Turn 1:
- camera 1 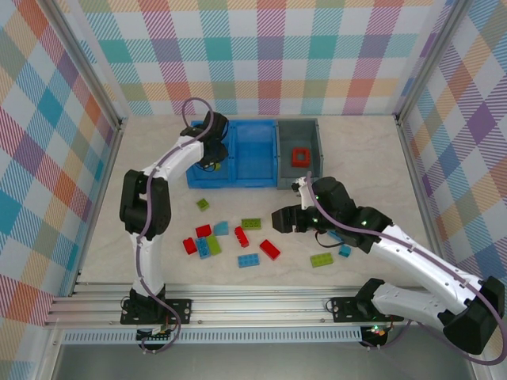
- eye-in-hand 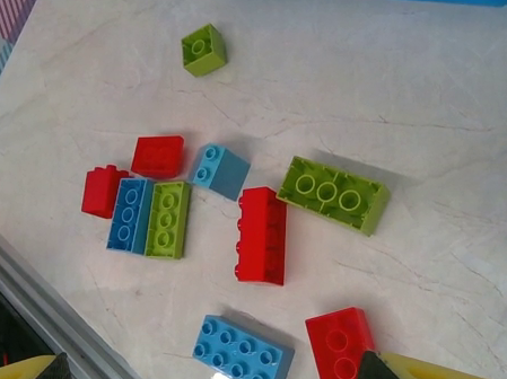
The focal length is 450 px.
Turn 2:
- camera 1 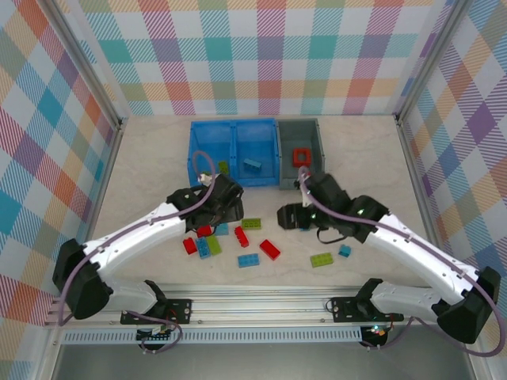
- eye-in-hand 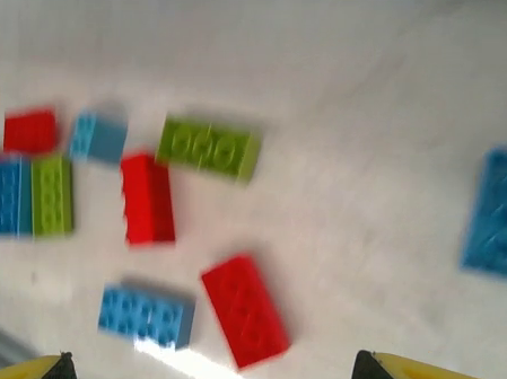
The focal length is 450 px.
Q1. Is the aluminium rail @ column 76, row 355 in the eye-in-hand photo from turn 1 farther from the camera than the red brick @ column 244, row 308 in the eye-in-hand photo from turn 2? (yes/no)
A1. Yes

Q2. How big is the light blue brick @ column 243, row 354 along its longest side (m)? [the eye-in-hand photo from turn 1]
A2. ~0.07 m

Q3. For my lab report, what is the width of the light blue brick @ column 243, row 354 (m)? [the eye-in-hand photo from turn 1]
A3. ~0.03 m

